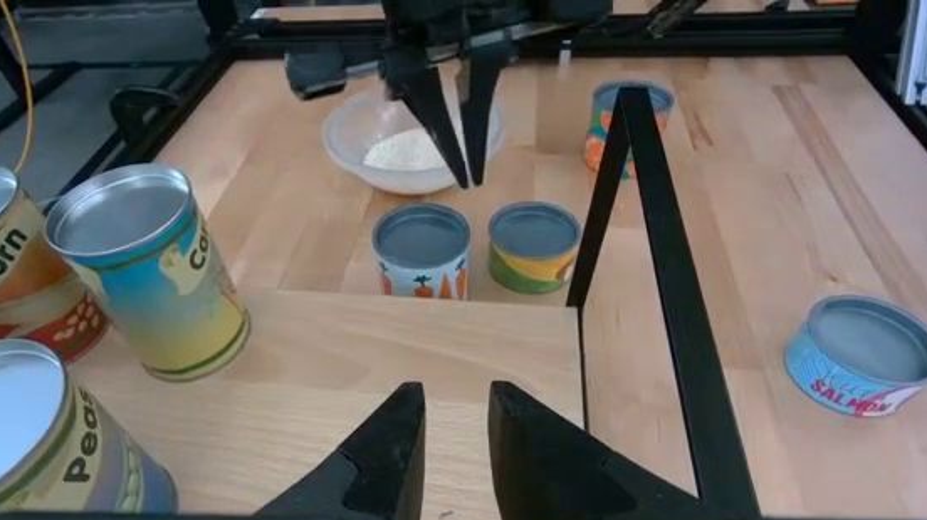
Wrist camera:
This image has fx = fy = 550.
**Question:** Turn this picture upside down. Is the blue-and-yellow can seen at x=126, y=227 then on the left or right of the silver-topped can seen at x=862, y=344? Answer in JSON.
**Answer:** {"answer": "right"}

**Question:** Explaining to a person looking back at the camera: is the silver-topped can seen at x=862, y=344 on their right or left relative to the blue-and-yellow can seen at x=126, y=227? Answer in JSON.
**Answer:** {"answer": "left"}

